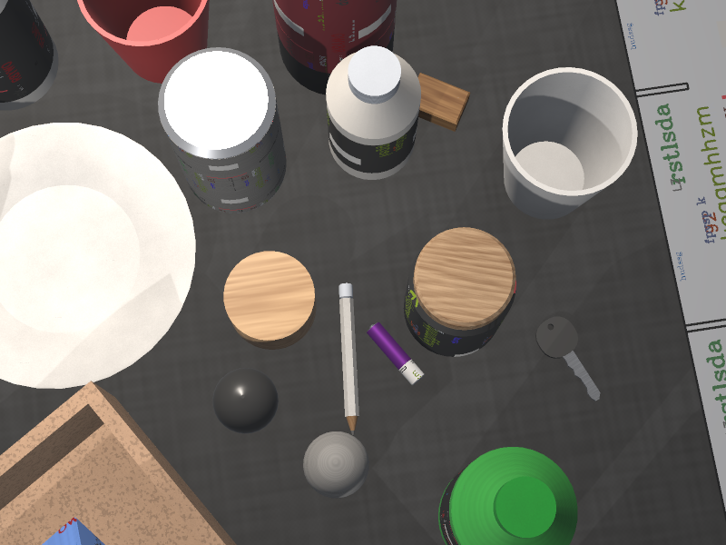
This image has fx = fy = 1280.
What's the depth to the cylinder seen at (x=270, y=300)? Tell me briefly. Roughly 31 inches from the viewpoint.
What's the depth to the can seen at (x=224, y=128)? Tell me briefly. Roughly 28 inches from the viewpoint.
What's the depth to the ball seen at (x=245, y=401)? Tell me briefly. Roughly 30 inches from the viewpoint.
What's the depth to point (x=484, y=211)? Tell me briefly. Roughly 33 inches from the viewpoint.
